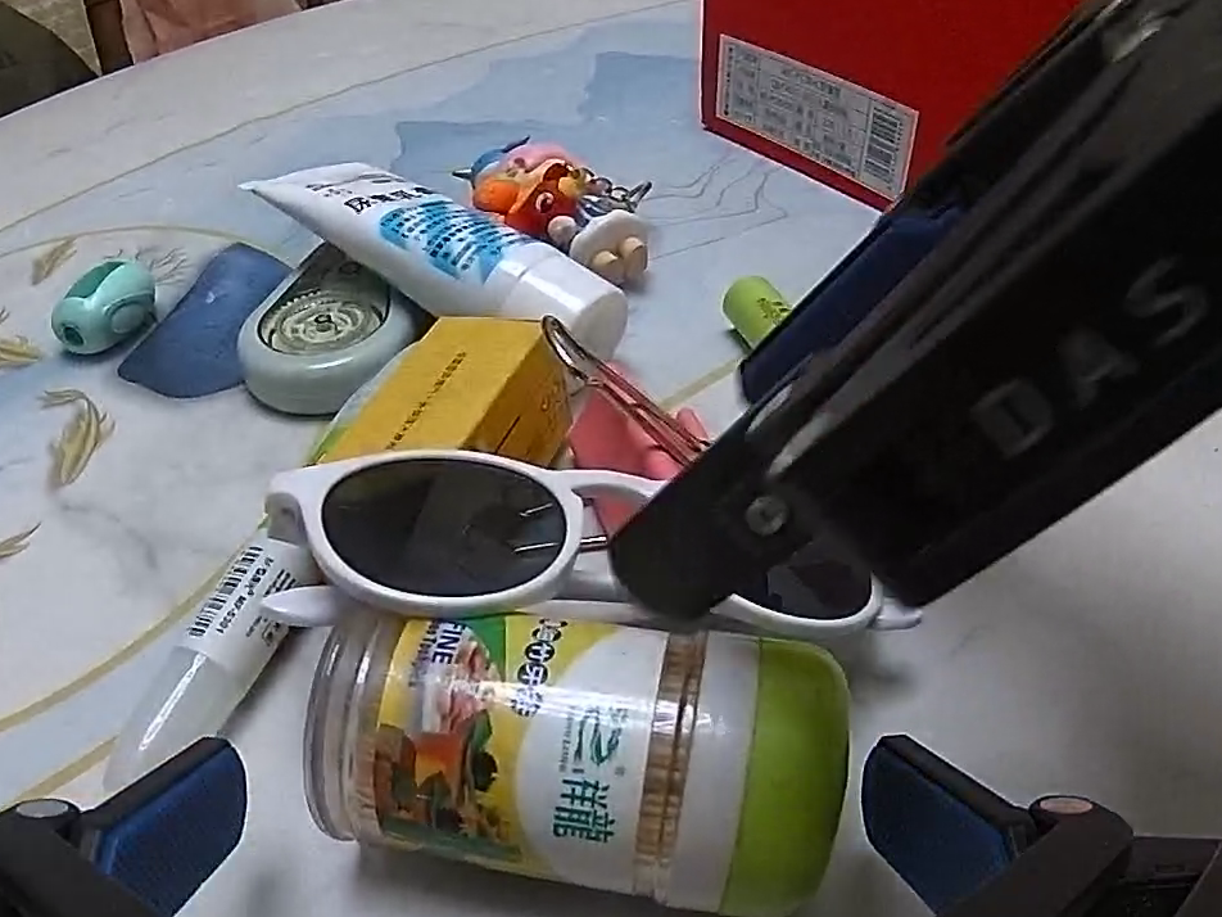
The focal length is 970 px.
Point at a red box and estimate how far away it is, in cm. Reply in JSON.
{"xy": [861, 12], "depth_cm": 29.6}
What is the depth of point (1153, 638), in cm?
19.3
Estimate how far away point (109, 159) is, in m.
0.404
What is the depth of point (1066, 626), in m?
0.197
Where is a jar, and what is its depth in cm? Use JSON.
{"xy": [677, 771], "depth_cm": 12.7}
